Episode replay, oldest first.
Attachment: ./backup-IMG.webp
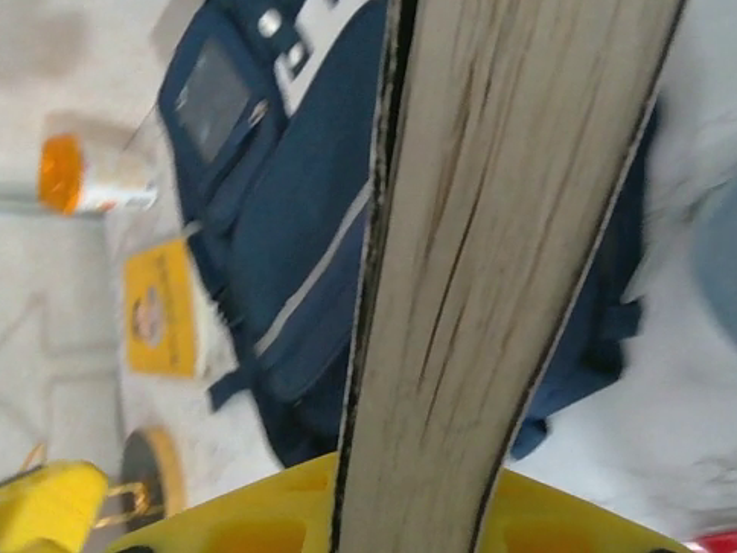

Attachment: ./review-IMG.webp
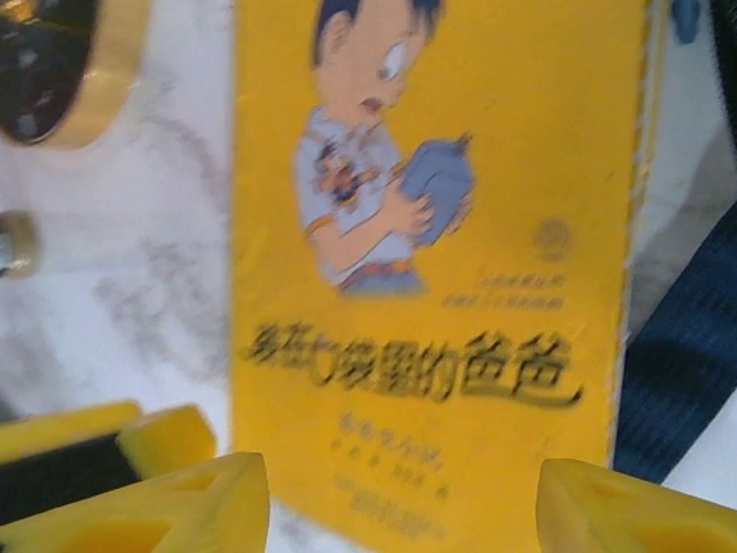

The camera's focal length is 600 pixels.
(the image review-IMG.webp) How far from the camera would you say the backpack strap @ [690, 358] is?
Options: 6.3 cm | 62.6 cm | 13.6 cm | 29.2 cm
13.6 cm

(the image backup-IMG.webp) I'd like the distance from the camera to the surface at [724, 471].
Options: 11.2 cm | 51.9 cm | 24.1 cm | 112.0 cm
24.1 cm

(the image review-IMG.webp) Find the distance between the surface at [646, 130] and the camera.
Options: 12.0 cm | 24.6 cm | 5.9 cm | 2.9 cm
12.0 cm

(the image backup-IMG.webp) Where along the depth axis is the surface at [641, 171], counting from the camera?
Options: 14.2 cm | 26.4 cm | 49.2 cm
26.4 cm

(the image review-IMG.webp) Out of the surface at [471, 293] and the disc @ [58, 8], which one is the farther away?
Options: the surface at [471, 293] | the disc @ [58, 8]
the disc @ [58, 8]

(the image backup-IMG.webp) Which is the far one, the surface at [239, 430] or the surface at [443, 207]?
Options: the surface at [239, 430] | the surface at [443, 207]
the surface at [239, 430]

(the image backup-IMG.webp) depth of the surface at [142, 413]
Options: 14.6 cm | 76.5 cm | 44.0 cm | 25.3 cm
76.5 cm

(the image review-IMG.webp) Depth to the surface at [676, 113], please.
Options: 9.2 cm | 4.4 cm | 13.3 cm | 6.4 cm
13.3 cm

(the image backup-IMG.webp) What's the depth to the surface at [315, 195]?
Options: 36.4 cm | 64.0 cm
36.4 cm

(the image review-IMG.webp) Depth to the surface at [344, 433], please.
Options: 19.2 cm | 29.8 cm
19.2 cm

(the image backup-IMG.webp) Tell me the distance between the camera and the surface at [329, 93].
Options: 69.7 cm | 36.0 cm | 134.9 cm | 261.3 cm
36.0 cm

